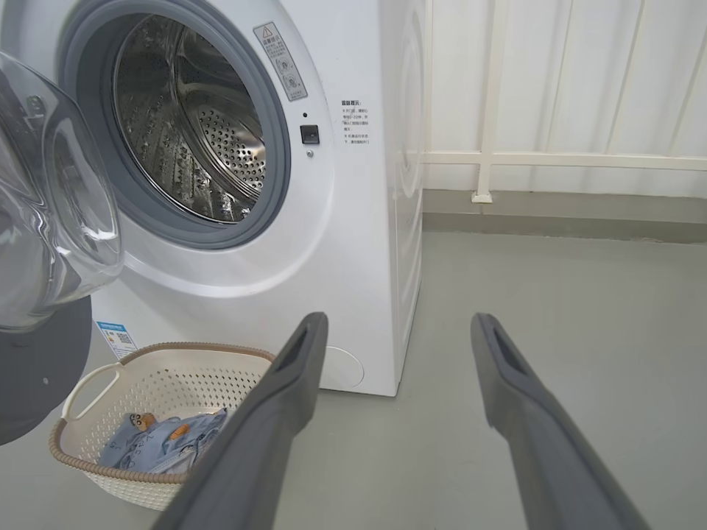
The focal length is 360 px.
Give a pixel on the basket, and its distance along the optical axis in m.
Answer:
(160, 376), 0.637 m

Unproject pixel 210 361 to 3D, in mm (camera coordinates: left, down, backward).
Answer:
(236, 160, -625)

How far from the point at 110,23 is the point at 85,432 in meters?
0.534

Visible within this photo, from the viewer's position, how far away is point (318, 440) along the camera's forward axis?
0.589 metres

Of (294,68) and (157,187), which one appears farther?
(157,187)

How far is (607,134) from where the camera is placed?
103.1 cm

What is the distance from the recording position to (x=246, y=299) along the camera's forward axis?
0.578m

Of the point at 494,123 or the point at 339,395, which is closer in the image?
the point at 339,395

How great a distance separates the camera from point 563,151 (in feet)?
3.580

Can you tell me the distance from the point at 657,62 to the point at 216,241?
121.7 centimetres

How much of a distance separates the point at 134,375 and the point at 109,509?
188mm

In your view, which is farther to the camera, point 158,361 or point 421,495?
point 158,361

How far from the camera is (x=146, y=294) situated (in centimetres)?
62.9

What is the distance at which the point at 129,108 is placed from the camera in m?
0.563

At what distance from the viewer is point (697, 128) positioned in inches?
37.44

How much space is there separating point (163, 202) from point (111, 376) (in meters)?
0.279

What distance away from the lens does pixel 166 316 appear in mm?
646

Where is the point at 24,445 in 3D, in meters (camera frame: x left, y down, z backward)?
(0.563, 0.310, -0.642)

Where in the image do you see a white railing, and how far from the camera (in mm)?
(638, 161), 1003 mm
